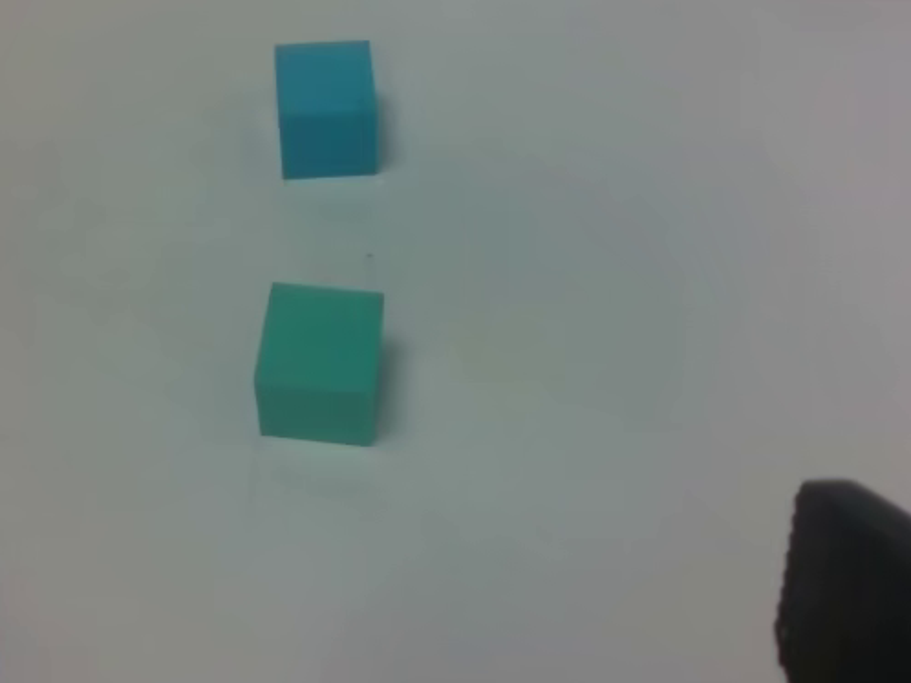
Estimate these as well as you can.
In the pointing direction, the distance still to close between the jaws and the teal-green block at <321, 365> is 224 millimeters.
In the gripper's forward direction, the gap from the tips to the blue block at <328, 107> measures 327 millimeters.
